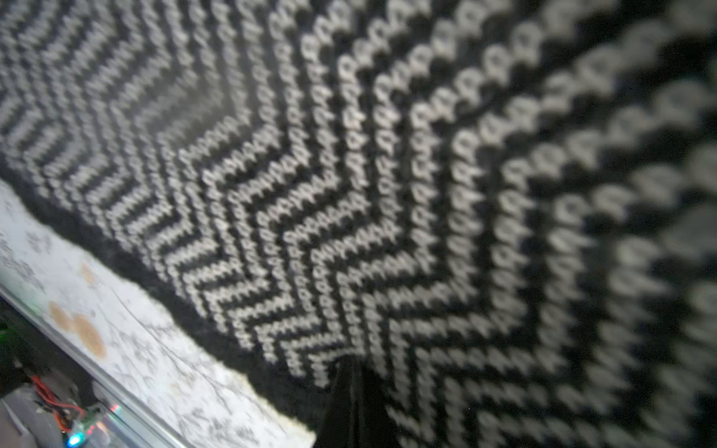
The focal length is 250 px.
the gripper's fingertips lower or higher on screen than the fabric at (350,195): Lower.
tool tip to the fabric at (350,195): 63 millimeters.
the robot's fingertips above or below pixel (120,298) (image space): Below.
